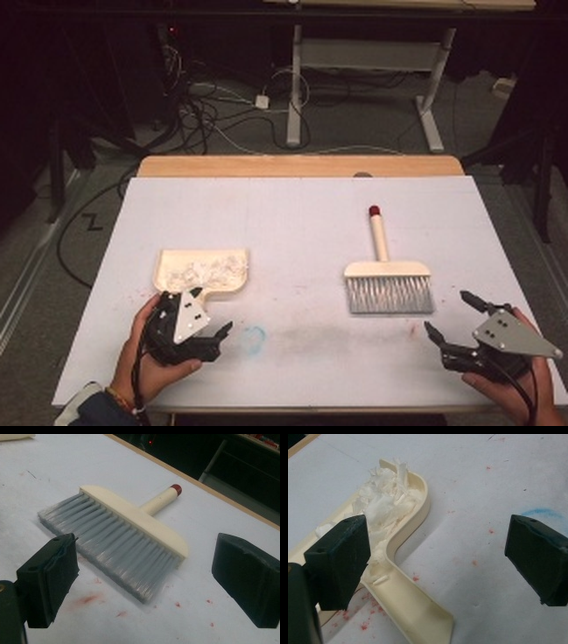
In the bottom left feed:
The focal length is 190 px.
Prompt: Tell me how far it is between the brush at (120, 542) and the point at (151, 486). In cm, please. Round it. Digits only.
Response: 20

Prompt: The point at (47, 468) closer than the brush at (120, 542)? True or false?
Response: False

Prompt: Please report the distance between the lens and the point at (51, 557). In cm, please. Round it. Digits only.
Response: 7

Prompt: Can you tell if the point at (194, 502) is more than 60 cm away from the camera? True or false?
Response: False

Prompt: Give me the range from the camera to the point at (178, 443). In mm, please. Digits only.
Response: 1724

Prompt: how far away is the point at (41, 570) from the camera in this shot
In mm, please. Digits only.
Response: 64

